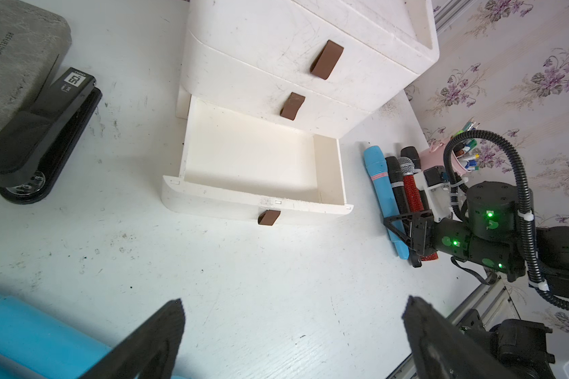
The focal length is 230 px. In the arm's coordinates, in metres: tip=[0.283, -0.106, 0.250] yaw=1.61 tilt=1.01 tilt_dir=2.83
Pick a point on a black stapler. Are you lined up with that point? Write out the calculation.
Black stapler: pixel (38, 139)
Going straight down, the gripper lands at: (205, 303)
Offset right in the image ≈ -0.182 m
Offset up in the image ≈ 0.134 m
Image right, in the arm's axes = (cos(yaw), sin(yaw)) = (cos(1.61), sin(1.61)) = (-0.039, 0.999)
Image up, in the arm's axes = (-sin(yaw), cos(yaw)) = (-0.999, -0.039)
Move = offset right × image right + offset up × image up = -0.182 × (-0.039, 0.999) + 0.134 × (-0.999, -0.039) = (-0.127, -0.187) m
Target = tip + move = (0.283, -0.106) + (-0.127, -0.187) = (0.156, -0.293) m
Length of the move = √((-0.127)² + (-0.187)²) = 0.226 m
Lined up (within 0.02 m)? 0.226 ≥ 0.02, so no
